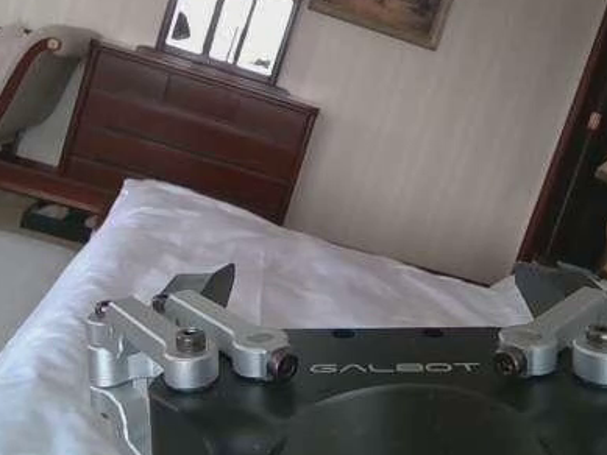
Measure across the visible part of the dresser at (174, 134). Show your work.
True span ≈ 113.5 cm
Opposite edges: (75, 108), (300, 167)
Apparent span = √((300 − 75)² + (167 − 108)²) = 233 px
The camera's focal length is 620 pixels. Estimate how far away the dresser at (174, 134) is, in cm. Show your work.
Depth = focal length × true span / apparent span = 620 × 113.5 / 233 = 302.0 cm
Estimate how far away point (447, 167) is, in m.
3.79
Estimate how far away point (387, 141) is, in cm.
370.9
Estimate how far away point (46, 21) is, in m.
3.32
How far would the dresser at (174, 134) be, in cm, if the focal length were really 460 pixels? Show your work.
Depth = focal length × true span / apparent span = 460 × 113.5 / 233 = 224.1 cm
